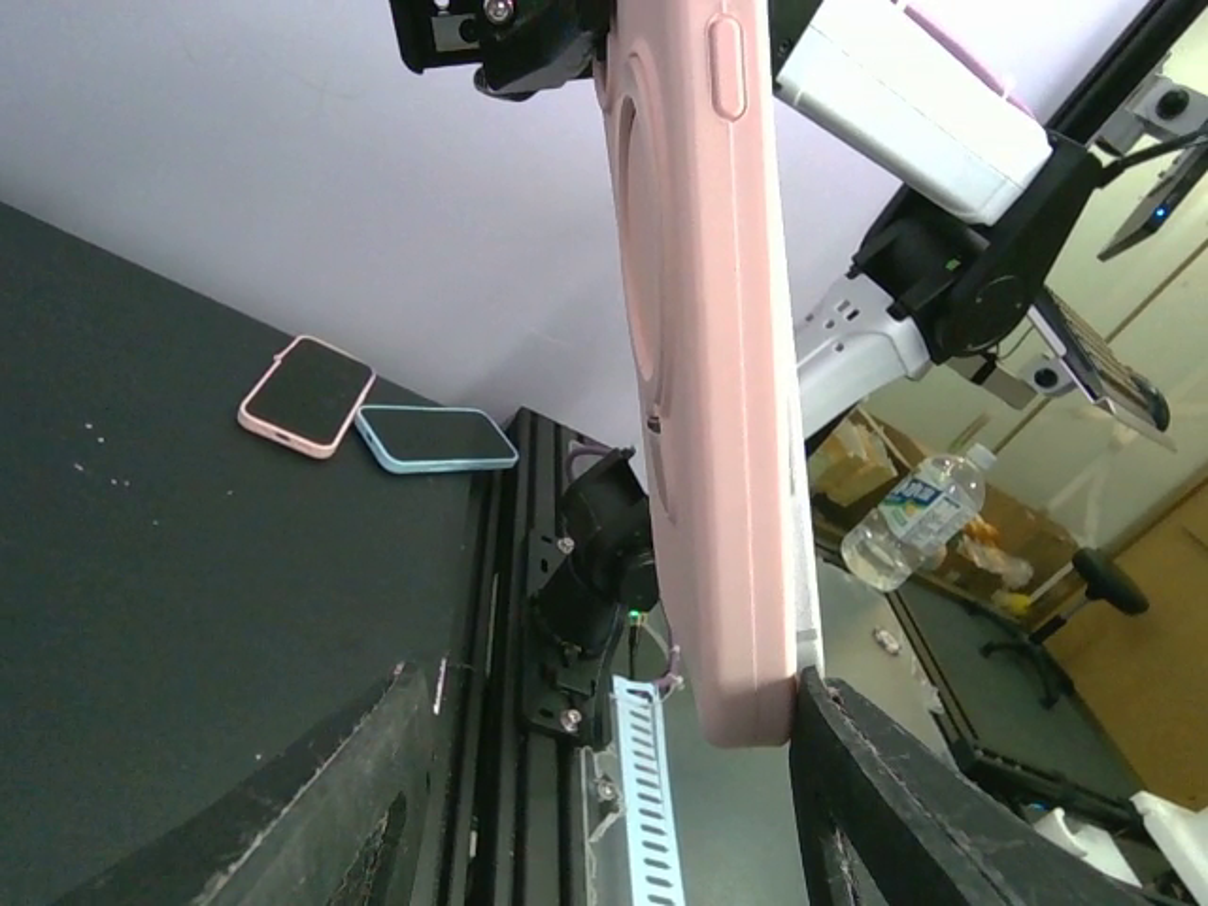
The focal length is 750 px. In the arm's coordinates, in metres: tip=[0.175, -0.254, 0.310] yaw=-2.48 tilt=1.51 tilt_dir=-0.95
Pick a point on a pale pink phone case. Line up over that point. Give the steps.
Pale pink phone case: pixel (686, 76)
Where the gripper would land: (611, 714)
Gap right in the image ~ -0.027 m (measured parallel to the ground, though from here the point appears right of the landing spot)
Gap up in the image ~ 0.030 m
Image right, in the arm's axes = (cos(yaw), sin(yaw)) = (cos(-2.48), sin(-2.48)) = (-0.789, -0.614)
Image up, in the arm's axes = (-sin(yaw), cos(yaw)) = (0.614, -0.789)
Move = gap right * image right + gap up * image up = -0.027 * (-0.789, -0.614) + 0.030 * (0.614, -0.789) = (0.040, -0.007) m
Target = tip + move = (0.175, -0.254) + (0.040, -0.007) = (0.215, -0.261) m
Length of the move = sqrt(0.040**2 + (-0.007)**2) = 0.041 m
Lined up to begin with (within 0.02 m)? 0.041 >= 0.02, so no
